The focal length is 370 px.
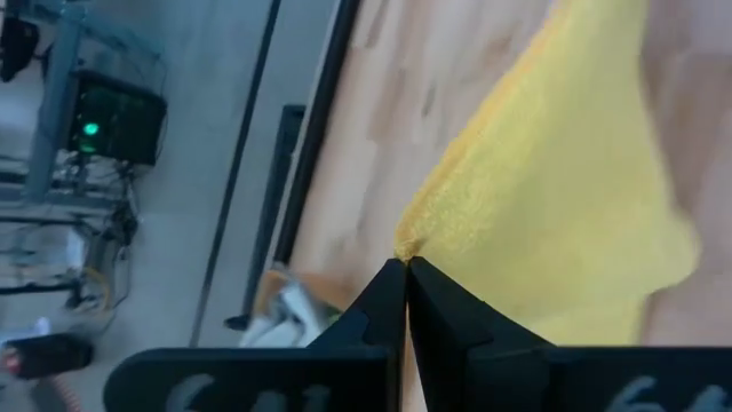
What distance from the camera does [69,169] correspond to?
8.255 feet

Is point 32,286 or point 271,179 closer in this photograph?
point 271,179

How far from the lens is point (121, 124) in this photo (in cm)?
231.4

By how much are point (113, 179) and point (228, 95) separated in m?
1.271

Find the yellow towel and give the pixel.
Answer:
(413, 243)

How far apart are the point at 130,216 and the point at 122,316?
694 millimetres

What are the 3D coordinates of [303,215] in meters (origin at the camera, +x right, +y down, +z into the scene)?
(-0.092, 0.008, 0.520)

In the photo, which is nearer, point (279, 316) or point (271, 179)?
point (279, 316)

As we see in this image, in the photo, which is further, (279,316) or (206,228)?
(206,228)

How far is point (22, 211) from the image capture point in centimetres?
254.4

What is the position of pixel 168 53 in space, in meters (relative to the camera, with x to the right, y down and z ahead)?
(-1.391, -1.085, 2.543)

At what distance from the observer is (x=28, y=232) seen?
3000mm

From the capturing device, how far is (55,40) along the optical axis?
2.153m

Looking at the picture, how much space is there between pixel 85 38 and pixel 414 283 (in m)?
3.143

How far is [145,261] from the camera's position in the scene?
2446 millimetres

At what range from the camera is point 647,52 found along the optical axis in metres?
0.313

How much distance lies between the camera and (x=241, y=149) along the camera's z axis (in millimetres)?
1974

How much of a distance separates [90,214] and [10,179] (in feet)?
1.614
